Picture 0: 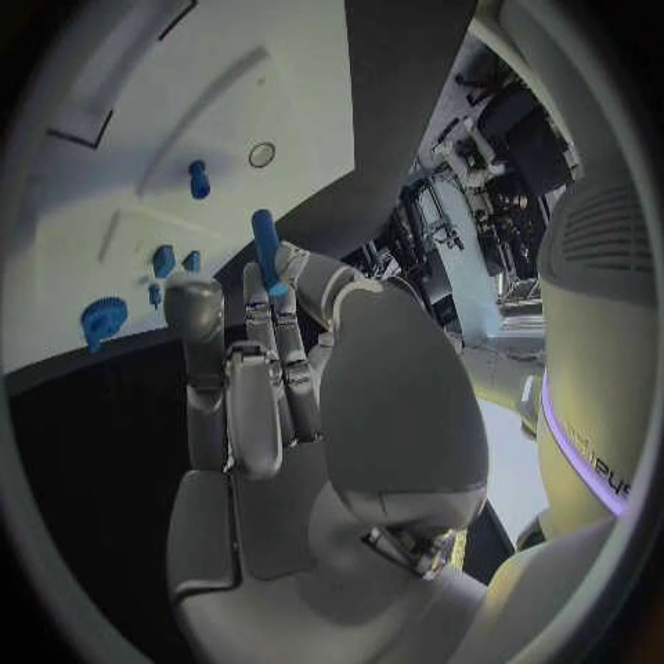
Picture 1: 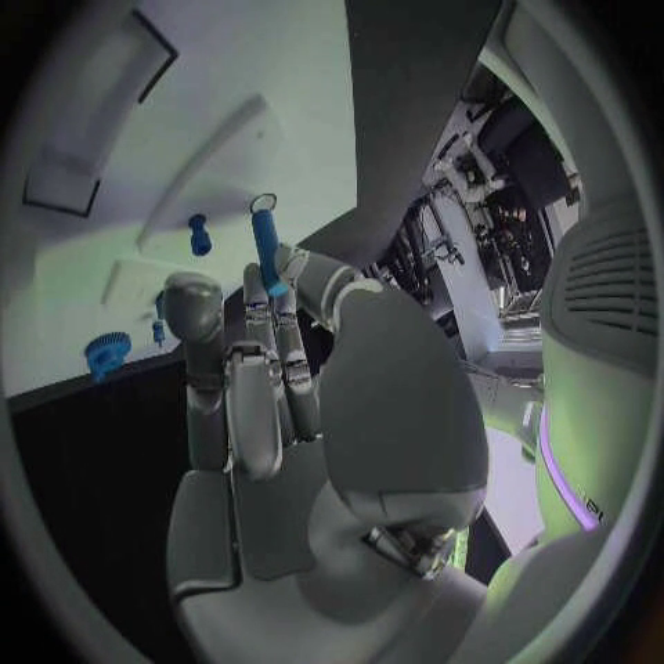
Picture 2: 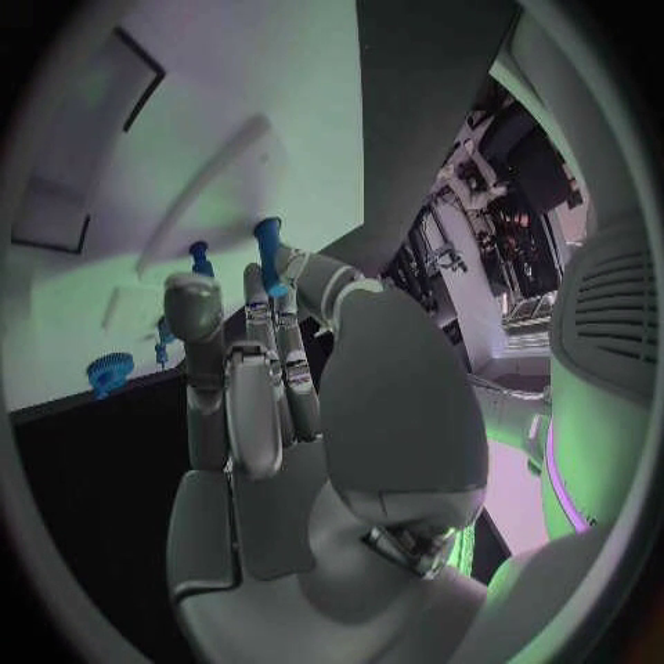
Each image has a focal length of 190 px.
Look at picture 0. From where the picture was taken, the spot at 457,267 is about 222.0 centimetres away.
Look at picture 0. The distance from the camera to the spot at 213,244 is 18.7 centimetres.
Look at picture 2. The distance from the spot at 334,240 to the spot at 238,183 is 15.4 centimetres.
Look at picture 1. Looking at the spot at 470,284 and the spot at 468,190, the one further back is the spot at 470,284.
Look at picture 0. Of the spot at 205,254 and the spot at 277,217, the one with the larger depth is the spot at 277,217.
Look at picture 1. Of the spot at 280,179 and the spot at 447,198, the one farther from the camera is the spot at 447,198.
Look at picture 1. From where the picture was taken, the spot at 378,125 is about 11.2 centimetres away.
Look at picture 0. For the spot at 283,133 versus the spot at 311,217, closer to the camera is the spot at 283,133.
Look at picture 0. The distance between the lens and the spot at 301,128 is 11.7 centimetres.
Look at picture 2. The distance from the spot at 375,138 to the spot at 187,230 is 13.2 centimetres.
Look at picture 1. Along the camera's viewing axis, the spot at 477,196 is 155.1 centimetres out.
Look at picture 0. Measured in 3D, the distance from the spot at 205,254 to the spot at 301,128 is 16.1 centimetres.
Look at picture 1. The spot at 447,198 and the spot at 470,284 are 105.1 centimetres apart.
